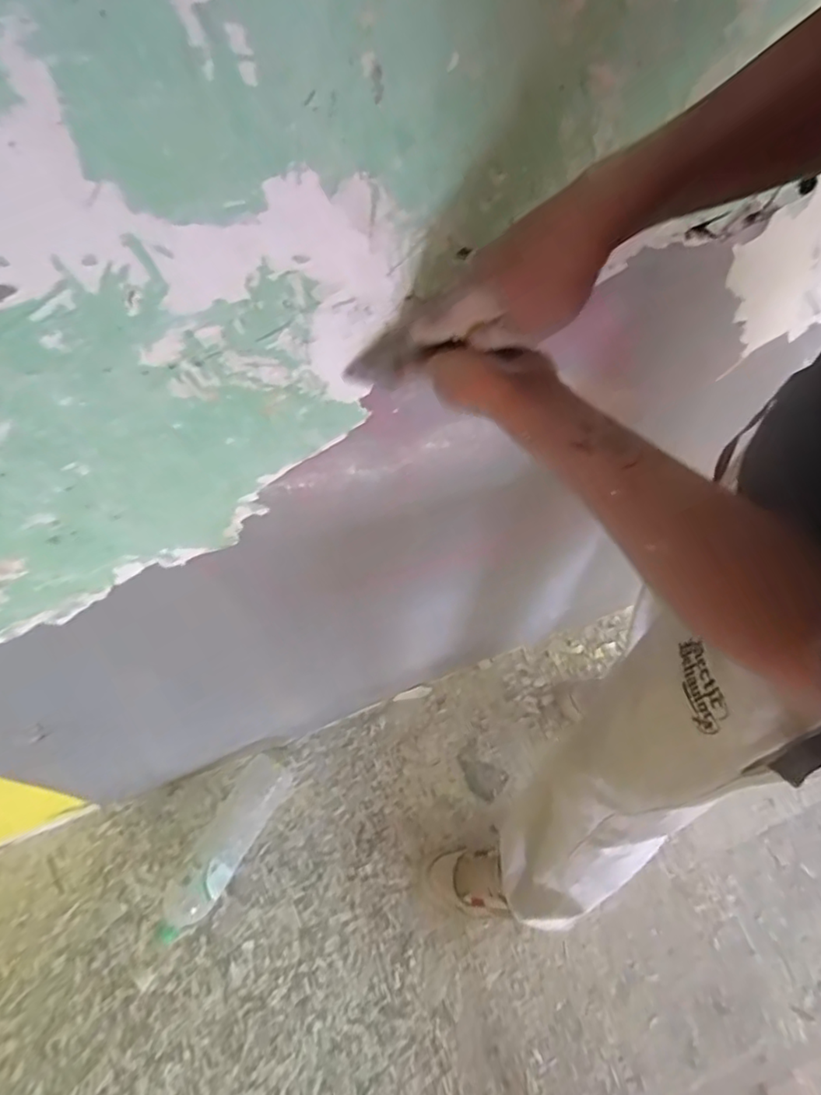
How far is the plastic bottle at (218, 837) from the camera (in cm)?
106.9
